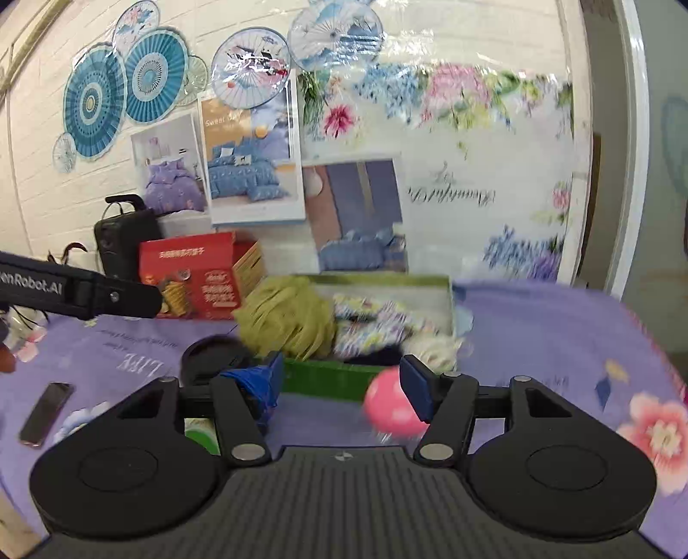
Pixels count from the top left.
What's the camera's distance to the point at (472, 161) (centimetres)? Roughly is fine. 47 cm
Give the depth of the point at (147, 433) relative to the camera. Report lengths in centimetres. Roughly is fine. 5 cm
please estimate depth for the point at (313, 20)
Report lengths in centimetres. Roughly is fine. 42 cm
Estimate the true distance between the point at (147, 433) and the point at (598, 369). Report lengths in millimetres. 518 mm
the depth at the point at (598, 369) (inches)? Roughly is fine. 14 in
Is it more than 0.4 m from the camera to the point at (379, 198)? Yes
